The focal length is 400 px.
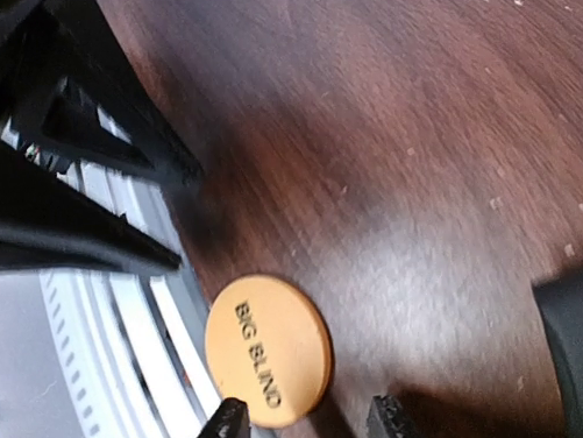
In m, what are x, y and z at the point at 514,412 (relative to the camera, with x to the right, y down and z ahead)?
(0.053, 0.047, 0.076)

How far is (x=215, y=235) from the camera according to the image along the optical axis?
0.455 ft

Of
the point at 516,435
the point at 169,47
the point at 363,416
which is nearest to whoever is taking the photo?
the point at 516,435

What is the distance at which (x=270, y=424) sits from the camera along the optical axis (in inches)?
4.51

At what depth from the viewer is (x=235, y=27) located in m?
0.144

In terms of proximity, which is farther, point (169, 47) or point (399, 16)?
point (169, 47)

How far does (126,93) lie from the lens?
10.5cm

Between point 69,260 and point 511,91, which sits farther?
point 69,260

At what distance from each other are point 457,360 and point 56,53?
13.6cm

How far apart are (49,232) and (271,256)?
0.218ft

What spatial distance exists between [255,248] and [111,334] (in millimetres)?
103

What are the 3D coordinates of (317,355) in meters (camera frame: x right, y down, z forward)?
(0.007, 0.039, 0.108)

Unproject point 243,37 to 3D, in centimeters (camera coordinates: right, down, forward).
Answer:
(-1.9, -6.9, 14.0)

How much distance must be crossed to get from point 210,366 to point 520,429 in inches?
3.98

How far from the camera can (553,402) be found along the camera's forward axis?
7.1cm

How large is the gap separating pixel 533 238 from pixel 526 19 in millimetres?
57

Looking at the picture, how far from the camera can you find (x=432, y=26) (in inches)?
3.81

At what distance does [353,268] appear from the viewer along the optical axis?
0.348ft

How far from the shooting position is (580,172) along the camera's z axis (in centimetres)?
7.3

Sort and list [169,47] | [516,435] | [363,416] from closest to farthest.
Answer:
1. [516,435]
2. [363,416]
3. [169,47]

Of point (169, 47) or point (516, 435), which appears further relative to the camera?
point (169, 47)

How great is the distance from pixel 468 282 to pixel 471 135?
0.118 feet

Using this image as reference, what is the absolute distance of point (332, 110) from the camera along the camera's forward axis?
11.4 cm
